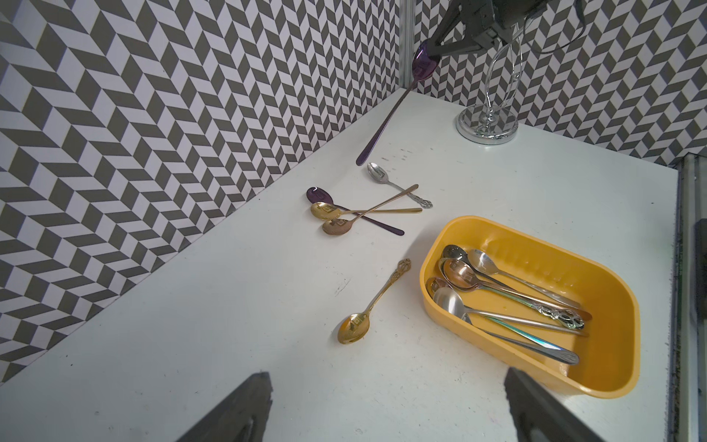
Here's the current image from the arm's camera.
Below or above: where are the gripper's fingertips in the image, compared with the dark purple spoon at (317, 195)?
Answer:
below
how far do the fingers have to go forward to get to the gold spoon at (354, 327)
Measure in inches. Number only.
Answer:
7.3
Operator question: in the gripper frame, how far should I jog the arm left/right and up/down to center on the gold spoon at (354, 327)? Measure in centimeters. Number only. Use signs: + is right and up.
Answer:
-2.0, -17.3
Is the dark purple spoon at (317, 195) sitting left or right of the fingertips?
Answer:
left
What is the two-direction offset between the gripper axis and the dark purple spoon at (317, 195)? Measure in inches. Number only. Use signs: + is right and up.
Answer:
-4.0, -2.8
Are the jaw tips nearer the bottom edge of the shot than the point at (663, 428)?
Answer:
no
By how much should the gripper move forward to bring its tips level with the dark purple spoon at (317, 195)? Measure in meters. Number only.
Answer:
0.408
